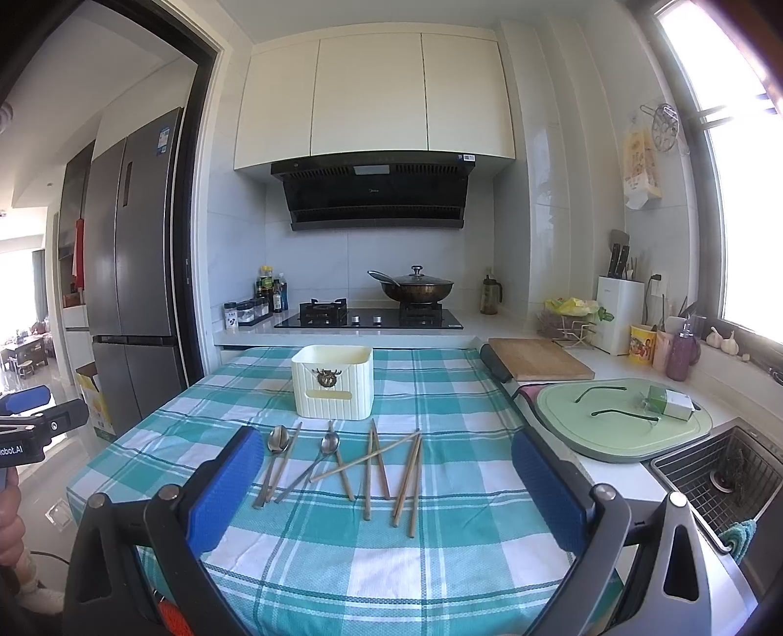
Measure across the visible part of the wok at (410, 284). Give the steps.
Physical size ≈ 29.8 cm
Edge pixels: (381, 284), (453, 284)
Size in the image = 453 - 381 = 72 px
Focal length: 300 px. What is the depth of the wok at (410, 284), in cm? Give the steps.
Depth = focal length · physical size / size in the image = 300 · 29.8 / 72 = 124.2 cm
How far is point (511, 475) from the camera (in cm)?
40.9
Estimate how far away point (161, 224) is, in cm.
91.5
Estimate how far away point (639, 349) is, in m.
0.684
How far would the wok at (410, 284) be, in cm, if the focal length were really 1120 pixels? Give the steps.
Depth = focal length · physical size / size in the image = 1120 · 29.8 / 72 = 463.6 cm
